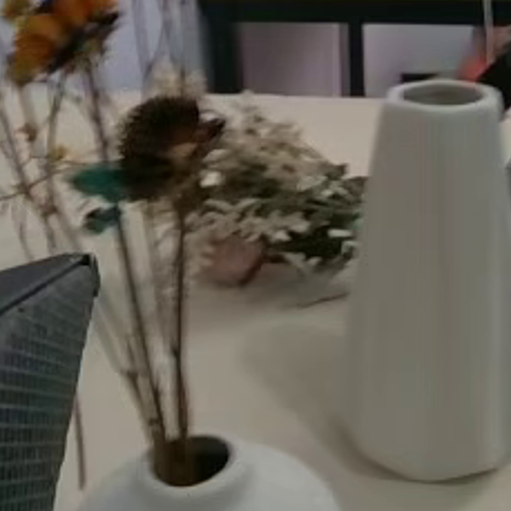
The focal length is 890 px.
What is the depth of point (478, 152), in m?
0.298
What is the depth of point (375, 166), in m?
0.317
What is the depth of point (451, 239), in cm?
30.4
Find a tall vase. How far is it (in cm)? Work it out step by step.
Location: (438, 407)
Endpoints: (439, 81), (439, 478)
Size in the image = 478 - 81 = 397 px
Physical size ~ 14.7 cm
Distance = focal length * physical size / size in the image = 890 * 14.7 / 397 = 33.0 cm
